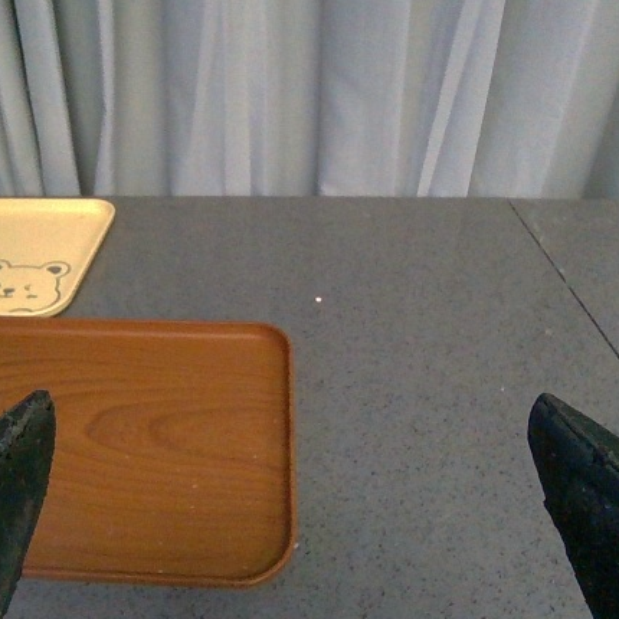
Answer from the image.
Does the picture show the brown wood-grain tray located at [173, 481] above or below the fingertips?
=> Below
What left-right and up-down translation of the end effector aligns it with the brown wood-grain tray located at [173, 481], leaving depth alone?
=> Left: 2.2 in and down: 8.9 in
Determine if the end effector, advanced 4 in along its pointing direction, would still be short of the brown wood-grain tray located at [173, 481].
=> Yes
